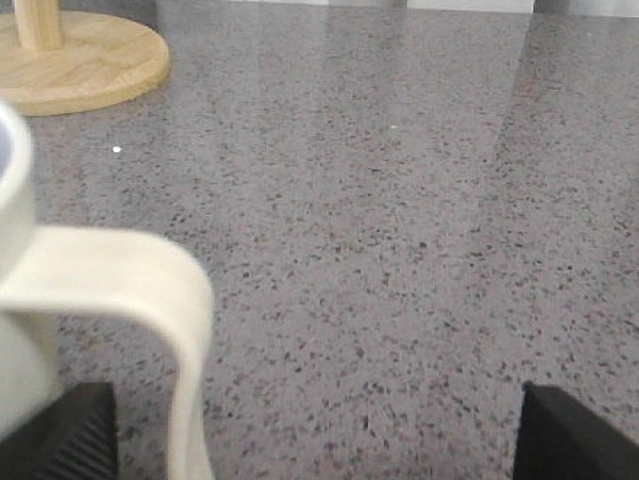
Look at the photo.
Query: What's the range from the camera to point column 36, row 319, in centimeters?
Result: 10.8
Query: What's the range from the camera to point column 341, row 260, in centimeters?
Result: 25.8
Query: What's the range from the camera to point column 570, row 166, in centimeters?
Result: 33.3
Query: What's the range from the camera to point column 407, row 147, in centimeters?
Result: 33.8
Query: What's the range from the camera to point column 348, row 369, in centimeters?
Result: 21.0
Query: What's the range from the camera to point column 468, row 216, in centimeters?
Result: 28.8
